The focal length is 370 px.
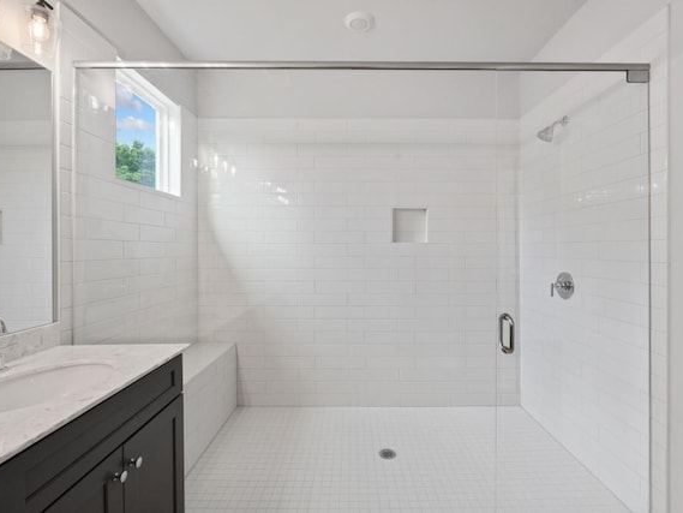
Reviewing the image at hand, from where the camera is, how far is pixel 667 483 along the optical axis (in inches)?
59.1

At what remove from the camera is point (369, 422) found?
230cm

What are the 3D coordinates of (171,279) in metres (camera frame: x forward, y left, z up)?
(2.19, 1.00, -0.13)

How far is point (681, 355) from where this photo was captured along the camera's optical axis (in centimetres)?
145

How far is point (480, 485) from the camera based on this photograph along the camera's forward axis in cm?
185

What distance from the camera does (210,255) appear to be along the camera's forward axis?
235 centimetres

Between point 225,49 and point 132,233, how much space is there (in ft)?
4.53

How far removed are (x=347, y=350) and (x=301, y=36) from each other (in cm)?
200

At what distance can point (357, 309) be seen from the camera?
239 centimetres

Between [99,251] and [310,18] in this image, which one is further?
[310,18]

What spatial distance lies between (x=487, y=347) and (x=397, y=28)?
6.53 ft

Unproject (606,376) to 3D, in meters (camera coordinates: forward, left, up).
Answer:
(1.80, -1.33, -0.60)

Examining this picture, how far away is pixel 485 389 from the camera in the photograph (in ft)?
7.20

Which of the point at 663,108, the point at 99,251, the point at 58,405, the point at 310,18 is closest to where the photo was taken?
the point at 58,405

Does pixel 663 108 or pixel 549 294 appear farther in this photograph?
pixel 549 294

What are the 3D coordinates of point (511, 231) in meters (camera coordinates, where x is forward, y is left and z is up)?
(2.08, -0.98, 0.14)

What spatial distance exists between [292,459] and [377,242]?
1363mm

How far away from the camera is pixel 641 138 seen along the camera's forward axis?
162cm

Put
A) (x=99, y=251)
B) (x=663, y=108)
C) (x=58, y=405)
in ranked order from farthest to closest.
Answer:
(x=99, y=251) → (x=663, y=108) → (x=58, y=405)

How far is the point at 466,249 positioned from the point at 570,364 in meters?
0.84

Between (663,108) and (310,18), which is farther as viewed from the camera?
(310,18)

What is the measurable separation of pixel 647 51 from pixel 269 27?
1.94 meters

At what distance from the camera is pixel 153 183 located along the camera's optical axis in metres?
2.13
